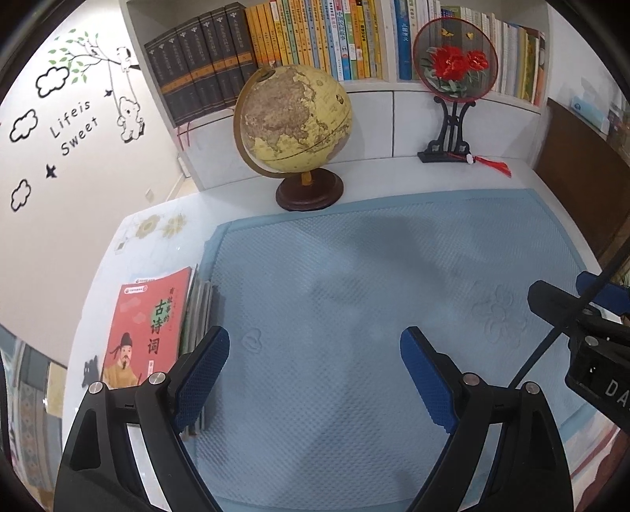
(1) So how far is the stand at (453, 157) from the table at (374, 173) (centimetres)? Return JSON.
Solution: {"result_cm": 21.7}
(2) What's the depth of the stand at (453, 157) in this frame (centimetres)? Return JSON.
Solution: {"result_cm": 47.7}
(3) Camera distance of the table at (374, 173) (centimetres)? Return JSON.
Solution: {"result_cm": 49.0}
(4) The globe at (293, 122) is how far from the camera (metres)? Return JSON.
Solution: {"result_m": 0.280}
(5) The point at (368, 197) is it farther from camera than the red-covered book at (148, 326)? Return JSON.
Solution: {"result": true}
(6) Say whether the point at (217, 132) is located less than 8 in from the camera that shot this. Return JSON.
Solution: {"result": false}
